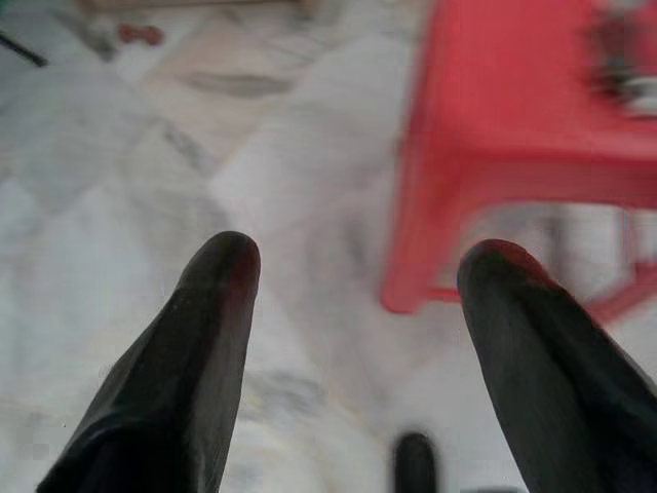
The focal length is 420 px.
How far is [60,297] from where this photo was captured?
0.803m

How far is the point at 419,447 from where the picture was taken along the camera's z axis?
0.597 metres

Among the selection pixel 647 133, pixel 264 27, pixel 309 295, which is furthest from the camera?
pixel 264 27

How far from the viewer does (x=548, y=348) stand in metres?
0.065

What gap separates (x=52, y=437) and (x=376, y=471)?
1.782 feet

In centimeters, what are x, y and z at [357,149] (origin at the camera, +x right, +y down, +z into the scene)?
(5.7, -19.1, 81.1)

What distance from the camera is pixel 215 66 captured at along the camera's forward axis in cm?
89.3

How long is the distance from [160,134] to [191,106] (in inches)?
3.41

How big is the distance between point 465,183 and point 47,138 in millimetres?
961

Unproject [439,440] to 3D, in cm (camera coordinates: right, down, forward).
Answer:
(16.3, 28.1, 60.5)

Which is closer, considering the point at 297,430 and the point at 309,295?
the point at 297,430

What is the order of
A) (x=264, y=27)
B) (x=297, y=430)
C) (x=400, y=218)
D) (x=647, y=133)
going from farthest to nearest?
1. (x=264, y=27)
2. (x=297, y=430)
3. (x=400, y=218)
4. (x=647, y=133)

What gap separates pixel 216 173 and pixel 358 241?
31.9 centimetres

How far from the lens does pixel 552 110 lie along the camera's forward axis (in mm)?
265

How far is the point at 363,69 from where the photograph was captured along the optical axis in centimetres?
84.6

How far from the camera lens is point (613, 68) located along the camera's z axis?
265 mm

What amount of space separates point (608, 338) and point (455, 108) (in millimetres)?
242

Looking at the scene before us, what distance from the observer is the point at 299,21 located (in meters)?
0.901

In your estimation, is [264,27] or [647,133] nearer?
[647,133]

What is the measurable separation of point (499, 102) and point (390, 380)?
475 mm

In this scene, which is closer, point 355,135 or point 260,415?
point 260,415

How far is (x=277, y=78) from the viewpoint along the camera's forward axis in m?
0.865

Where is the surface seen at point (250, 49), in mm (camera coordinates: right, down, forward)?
(-166, -426, 894)
